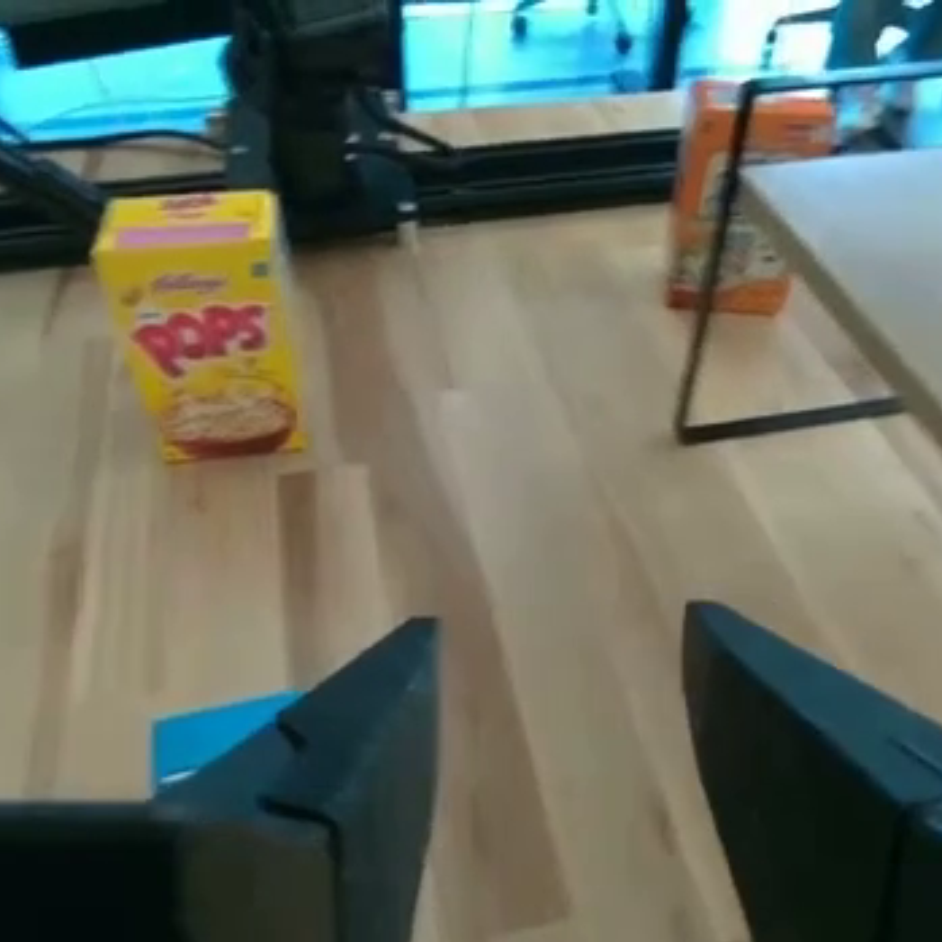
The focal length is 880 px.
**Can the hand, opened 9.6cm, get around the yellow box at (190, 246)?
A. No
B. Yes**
B

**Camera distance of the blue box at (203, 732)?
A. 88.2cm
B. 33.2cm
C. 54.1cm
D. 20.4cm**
D

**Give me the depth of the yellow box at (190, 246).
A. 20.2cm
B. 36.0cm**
B

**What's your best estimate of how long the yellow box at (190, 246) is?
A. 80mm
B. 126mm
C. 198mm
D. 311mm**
B

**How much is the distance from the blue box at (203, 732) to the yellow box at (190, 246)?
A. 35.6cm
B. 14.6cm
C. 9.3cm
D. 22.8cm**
D

